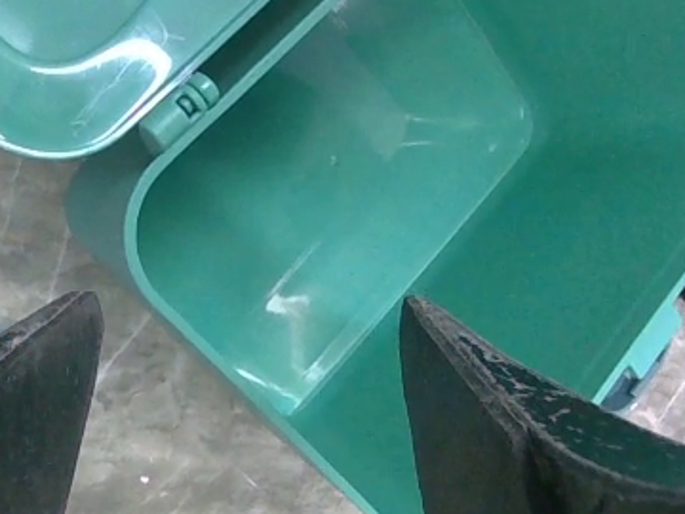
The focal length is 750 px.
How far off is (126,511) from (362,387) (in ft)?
0.36

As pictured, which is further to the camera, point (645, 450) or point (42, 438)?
point (42, 438)

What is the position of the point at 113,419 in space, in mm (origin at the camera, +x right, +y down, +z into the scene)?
(-92, 65, 295)

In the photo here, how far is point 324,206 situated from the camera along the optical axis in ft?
1.08

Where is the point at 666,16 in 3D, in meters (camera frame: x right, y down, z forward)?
(0.118, -0.088, 0.277)

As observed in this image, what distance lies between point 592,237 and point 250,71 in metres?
0.18

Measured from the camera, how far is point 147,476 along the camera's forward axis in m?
0.30

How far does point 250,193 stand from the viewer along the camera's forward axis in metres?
0.31

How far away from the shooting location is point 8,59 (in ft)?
0.58

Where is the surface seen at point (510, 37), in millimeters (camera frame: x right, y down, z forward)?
(76, -100, 340)

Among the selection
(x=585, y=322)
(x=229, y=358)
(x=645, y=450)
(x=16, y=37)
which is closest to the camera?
(x=645, y=450)

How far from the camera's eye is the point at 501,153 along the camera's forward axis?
1.220ft

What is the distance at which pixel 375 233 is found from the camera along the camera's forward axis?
0.34 metres

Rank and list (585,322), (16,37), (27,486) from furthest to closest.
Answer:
(585,322)
(16,37)
(27,486)

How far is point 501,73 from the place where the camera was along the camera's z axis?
0.36 m

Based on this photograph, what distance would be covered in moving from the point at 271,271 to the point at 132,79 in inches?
5.88

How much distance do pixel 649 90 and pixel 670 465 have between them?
273 mm

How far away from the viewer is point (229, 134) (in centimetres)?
30.3

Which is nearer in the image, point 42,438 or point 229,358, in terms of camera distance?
point 42,438

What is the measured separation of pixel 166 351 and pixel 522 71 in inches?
8.14

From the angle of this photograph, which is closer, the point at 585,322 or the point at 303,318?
the point at 585,322

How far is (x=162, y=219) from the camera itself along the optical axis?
293 millimetres

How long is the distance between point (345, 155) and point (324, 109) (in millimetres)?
22
